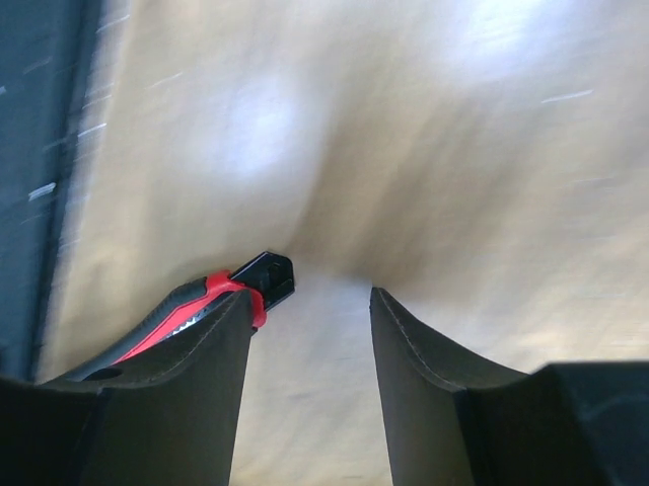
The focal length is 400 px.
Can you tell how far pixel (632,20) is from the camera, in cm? 10.7 cm
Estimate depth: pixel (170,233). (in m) 0.155 m
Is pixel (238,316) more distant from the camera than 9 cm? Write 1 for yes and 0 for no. 1
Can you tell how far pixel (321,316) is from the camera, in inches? 6.3 in
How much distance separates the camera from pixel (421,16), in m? 0.114 m
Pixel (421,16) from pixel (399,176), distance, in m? 0.047 m
